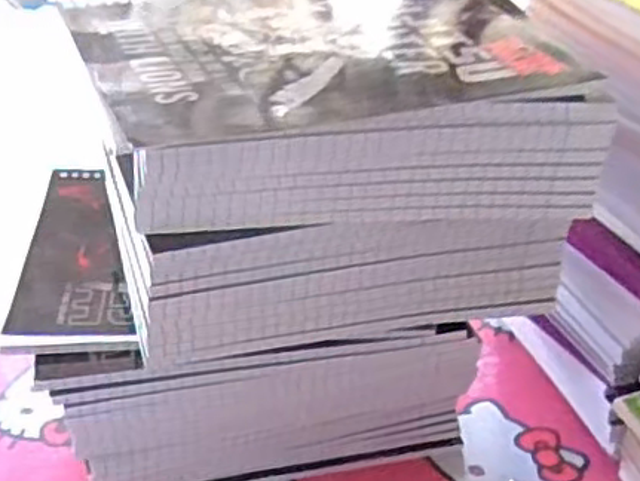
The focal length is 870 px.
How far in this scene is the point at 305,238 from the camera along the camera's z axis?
1.211ft

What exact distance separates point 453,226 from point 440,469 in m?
0.163

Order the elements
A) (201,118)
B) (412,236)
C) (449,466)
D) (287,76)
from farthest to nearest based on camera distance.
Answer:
(449,466), (412,236), (287,76), (201,118)

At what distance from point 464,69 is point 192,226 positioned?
0.423 feet

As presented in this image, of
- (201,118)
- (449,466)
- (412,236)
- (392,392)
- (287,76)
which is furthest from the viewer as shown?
(449,466)

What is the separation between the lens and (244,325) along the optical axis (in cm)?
37.7

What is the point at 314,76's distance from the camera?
349 mm

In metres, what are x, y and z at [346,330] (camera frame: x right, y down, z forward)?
(0.012, 0.041, 0.394)

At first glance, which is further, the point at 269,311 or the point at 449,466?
the point at 449,466

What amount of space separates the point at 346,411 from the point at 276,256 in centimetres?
10.5

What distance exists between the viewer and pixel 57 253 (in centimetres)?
43.9

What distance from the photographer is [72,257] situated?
436 millimetres

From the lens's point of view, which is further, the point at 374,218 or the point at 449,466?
the point at 449,466

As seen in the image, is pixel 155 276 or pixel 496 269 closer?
pixel 155 276

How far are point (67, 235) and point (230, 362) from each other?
128 millimetres

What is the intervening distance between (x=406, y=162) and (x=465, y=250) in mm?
59

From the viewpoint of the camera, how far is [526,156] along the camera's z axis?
37.4 centimetres

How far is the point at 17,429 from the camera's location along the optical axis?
0.493 meters

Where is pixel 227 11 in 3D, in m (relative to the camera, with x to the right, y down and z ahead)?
(-0.042, -0.105, 0.404)

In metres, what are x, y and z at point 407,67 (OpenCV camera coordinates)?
(0.036, -0.070, 0.362)

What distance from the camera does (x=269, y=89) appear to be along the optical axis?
335 millimetres

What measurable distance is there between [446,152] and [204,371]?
5.56 inches

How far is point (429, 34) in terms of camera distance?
391 millimetres
